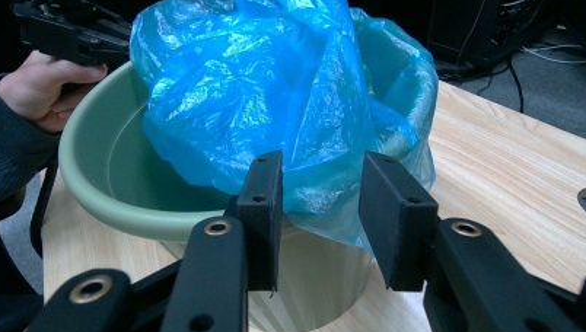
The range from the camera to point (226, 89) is 6.9 in.
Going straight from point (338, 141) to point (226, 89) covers 3.0 in.
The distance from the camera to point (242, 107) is 6.7 in.
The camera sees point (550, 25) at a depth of 63.3 in.
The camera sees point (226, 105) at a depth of 6.8 in.
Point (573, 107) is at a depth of 51.0 in.
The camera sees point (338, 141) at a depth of 5.4 in.
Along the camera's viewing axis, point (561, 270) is 10.9 in out.
